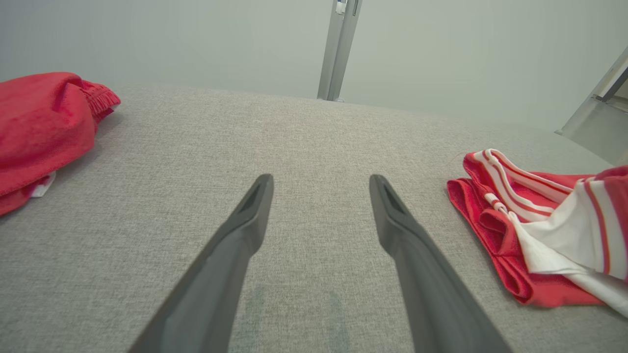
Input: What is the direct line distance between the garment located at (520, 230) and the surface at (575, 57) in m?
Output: approximately 0.997 m
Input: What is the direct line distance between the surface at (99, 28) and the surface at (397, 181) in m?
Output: approximately 0.742 m
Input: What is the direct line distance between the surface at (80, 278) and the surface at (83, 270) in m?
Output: approximately 0.005 m
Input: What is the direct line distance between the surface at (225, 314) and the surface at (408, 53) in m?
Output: approximately 0.779 m
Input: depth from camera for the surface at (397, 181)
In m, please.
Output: approximately 0.244 m
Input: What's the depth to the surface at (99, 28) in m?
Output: approximately 0.536 m
